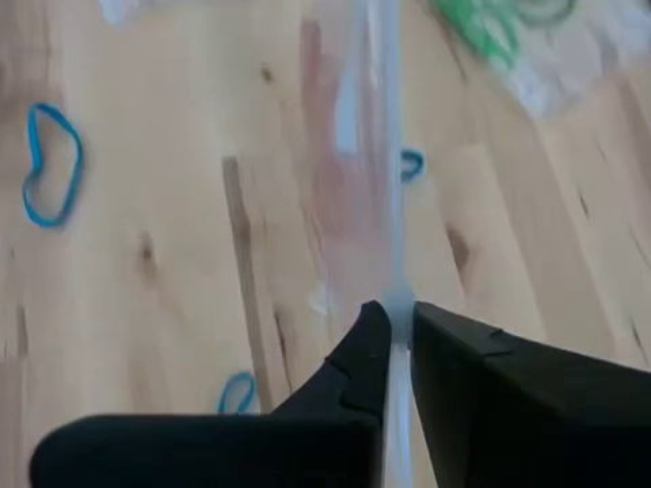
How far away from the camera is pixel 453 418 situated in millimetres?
68

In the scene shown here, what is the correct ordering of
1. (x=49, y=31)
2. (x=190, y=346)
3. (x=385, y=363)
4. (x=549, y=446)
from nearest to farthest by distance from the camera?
1. (x=549, y=446)
2. (x=385, y=363)
3. (x=190, y=346)
4. (x=49, y=31)

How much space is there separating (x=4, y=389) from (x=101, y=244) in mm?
88

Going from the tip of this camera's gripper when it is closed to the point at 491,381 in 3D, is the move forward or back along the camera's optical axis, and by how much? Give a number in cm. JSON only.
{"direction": "back", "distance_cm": 4.8}

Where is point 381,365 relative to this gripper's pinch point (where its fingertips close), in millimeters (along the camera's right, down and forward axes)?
(-7, 0, -37)

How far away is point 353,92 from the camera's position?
0.981 feet

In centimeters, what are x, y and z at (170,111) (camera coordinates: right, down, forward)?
(-10.0, -8.5, 28.9)

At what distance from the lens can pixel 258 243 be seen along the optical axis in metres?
0.267

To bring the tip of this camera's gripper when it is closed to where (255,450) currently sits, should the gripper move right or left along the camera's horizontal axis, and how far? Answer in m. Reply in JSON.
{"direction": "left", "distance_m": 0.022}

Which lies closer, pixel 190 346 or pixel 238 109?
pixel 190 346

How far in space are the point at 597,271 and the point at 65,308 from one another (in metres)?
0.322

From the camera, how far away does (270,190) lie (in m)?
0.278

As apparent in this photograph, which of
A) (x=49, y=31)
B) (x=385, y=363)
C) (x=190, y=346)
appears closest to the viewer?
(x=385, y=363)

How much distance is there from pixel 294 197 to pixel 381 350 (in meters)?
0.208

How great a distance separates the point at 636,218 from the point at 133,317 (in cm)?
32.7

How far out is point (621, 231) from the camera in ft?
0.931

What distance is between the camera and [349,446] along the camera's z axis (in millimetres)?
35

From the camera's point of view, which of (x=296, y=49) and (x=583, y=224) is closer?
(x=583, y=224)

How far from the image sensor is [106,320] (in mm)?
249

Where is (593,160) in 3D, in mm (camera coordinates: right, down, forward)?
(189, -59, 298)

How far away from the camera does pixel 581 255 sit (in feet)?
0.909

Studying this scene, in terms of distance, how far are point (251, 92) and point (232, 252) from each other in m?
0.111

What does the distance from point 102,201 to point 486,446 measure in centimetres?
26.7

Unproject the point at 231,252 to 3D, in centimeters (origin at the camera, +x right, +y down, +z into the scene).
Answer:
(-5.6, 0.5, 26.5)

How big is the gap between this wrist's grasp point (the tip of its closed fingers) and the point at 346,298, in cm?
15.1

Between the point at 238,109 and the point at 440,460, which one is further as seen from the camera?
the point at 238,109

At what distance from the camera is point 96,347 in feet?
0.804
